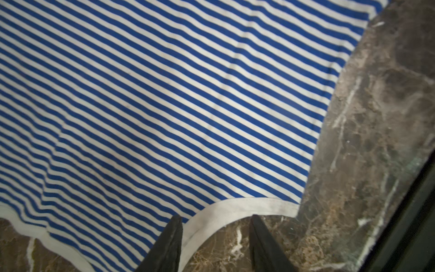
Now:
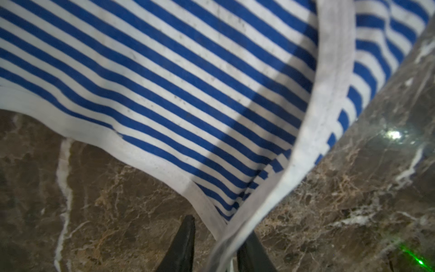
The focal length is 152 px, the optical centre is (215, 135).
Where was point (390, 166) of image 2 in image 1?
[223, 243]
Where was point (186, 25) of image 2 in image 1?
[91, 171]
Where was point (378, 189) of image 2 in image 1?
[221, 260]
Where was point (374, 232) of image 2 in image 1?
out of view
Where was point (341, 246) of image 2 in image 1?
out of view
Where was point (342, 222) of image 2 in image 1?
out of view
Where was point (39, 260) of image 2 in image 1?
out of view
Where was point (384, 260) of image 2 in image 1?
out of view
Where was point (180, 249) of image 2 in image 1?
on the gripper
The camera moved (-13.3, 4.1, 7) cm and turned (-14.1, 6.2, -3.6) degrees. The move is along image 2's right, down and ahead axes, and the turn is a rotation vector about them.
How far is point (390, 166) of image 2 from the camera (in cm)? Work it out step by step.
Match in image 1: (223, 243)
Lens distortion: small, but non-square pixels can throw off triangulation
Estimated depth ≈ 10.3 cm
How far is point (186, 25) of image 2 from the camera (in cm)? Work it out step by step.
Match in image 1: (91, 171)
Lens distortion: small, but non-square pixels can throw off triangulation
Estimated depth ≈ 7.8 cm
